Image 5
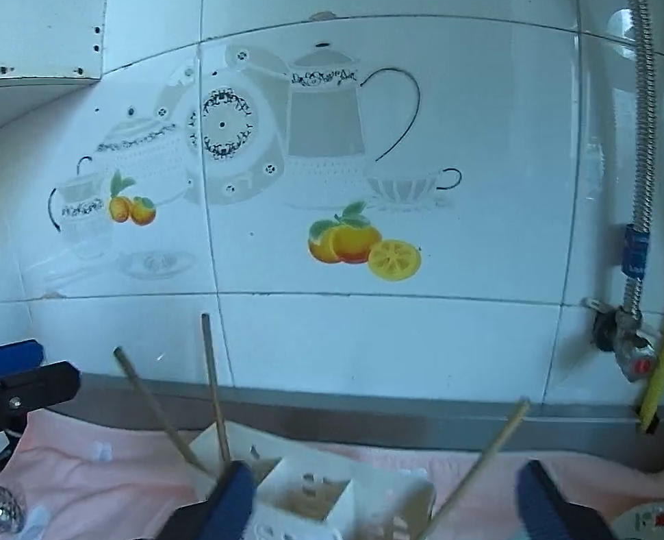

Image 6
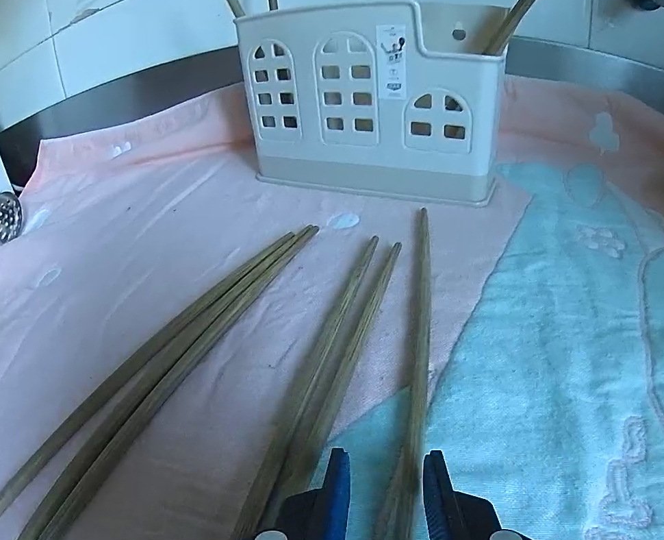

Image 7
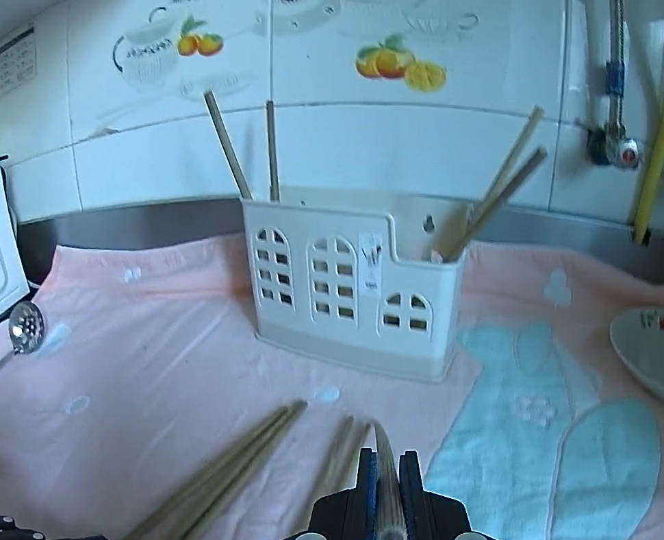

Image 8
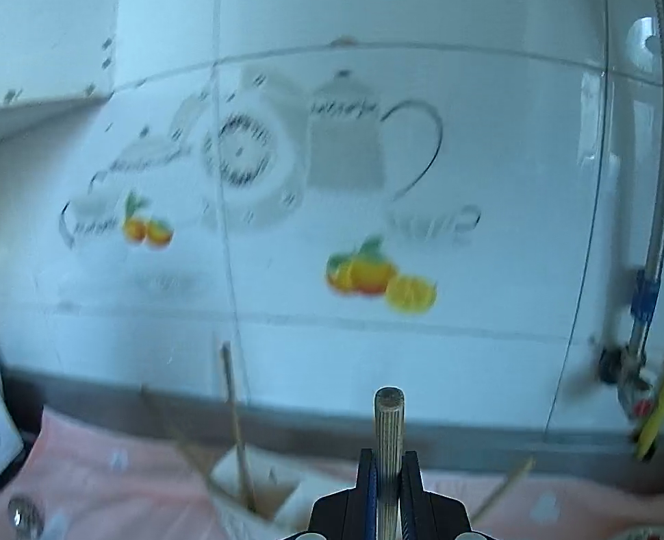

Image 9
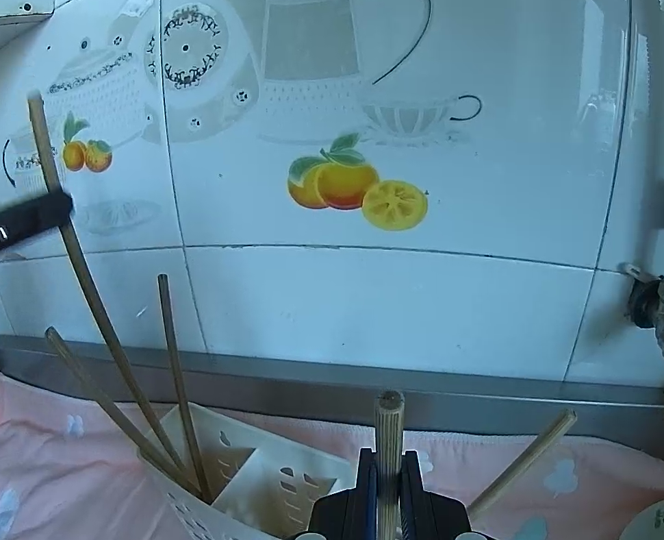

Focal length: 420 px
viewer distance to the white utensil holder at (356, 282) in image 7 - 335 millimeters
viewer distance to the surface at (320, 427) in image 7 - 297 millimeters
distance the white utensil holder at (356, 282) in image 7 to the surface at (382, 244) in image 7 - 40 millimeters
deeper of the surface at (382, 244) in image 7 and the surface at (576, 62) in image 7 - the surface at (576, 62) in image 7
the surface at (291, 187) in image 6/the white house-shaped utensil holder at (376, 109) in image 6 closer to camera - the white house-shaped utensil holder at (376, 109) in image 6
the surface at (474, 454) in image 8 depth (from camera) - 378 millimeters
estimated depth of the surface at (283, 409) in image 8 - 444 millimeters
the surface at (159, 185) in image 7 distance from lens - 542 millimeters
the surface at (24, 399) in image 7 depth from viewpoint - 332 millimeters
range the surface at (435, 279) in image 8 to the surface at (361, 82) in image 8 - 181 millimeters
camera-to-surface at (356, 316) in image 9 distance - 337 millimeters
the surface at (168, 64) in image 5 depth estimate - 355 millimeters
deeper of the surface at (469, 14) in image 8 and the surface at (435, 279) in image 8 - the surface at (435, 279) in image 8
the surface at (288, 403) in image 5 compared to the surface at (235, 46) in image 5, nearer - the surface at (235, 46) in image 5
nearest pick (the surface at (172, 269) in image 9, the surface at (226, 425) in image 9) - the surface at (226, 425) in image 9
